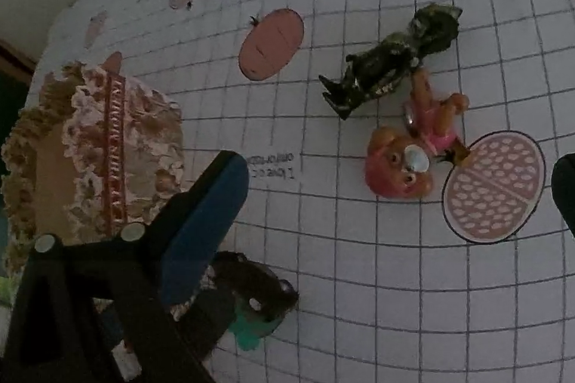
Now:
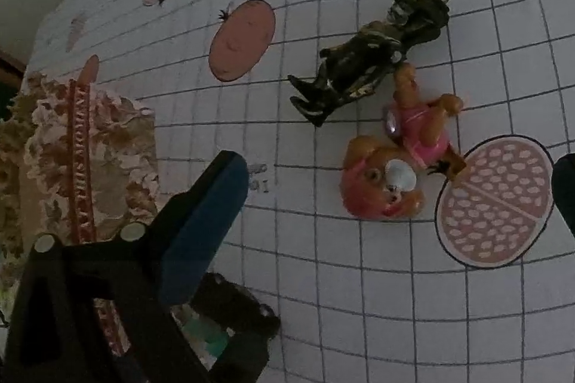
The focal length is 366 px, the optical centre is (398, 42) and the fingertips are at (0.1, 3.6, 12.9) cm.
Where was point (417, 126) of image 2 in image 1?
[430, 119]
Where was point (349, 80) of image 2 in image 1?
[373, 81]
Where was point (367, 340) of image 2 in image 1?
[377, 311]
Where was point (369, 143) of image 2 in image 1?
[390, 133]
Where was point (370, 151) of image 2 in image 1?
[390, 139]
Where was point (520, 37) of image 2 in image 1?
[518, 50]
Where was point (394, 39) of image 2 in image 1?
[412, 48]
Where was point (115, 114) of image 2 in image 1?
[147, 105]
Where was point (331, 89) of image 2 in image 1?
[358, 87]
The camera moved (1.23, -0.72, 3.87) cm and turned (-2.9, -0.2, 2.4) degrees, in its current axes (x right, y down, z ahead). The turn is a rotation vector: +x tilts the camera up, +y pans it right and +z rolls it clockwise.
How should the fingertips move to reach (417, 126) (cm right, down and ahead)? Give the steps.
In image 1: (430, 119)
Lens distortion: small
Corrected for the turn = (430, 119) rotated by (2.9, 0.2, -2.4) degrees = (434, 98)
Shift in y = 98 − 126 = -28 px
Pixels from centre = 98 − 42 = 56 px
Depth = (focal length × move down − pixels from centre × move ahead) / shift = (366 × (-0.72) − 56 × 3.87) / (-28) = (-263.52 − 216.72) / (-28) = -480.24 / (-28) = 17.2 cm
Right of the camera = (x − centre x) × depth / focal length = (417 − 398) × 17.2 / 366 = 0.9 cm
Down from the camera = (y − centre y) × depth / focal length = (126 − 42) × 17.2 / 366 = 3.9 cm
From the fingertips = (right, down, depth) − fingertips = (0.9, 3.9, 17.2) − (0.1, 3.6, 12.9) = (0.8, 0.3, 4.3) cm
Would closing now pinch that exact spot? no
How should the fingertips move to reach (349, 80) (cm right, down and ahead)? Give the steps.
In image 1: (373, 81)
Lens distortion: small
Corrected for the turn = (373, 81) rotated by (2.9, 0.2, -2.4) degrees = (376, 63)
Shift in x = 376 − 349 = 27 px
Pixels from centre = 376 − 398 = -22 px
Depth = (focal length × move right − pixels from centre × move ahead) / shift = (366 × 1.23 − (-22) × 3.87) / 27 = (450.18 − (-85.14)) / 27 = 535.32 / 27 = 19.8 cm
Right of the camera = (x − centre x) × depth / focal length = (349 − 398) × 19.8 / 366 = -2.7 cm
Down from the camera = (y − centre y) × depth / focal length = (80 − 42) × 19.8 / 366 = 2.1 cm
From the fingertips = (right, down, depth) − fingertips = (-2.7, 2.1, 19.8) − (0.1, 3.6, 12.9) = (-2.8, -1.5, 6.9) cm
Would closing now pinch that exact spot? no
